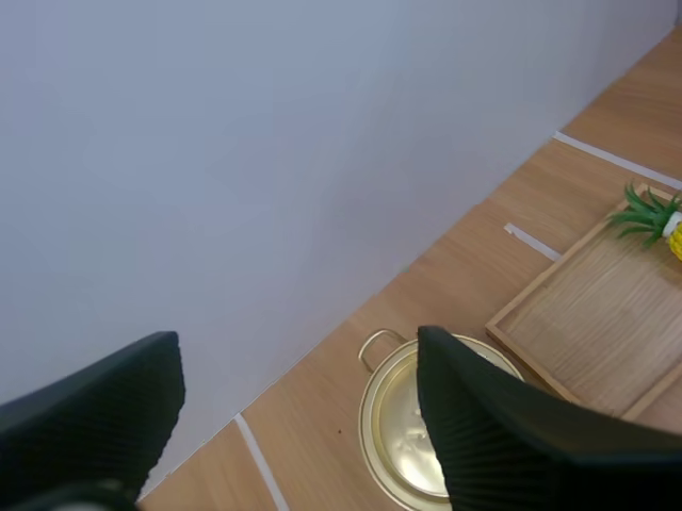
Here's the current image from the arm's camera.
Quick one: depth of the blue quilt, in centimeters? Not in the image.
Point to a pot, then give the depth in centimeters. (401, 435), 40 centimetres
Is a toy pineapple in the frame? (Y/N) Y.
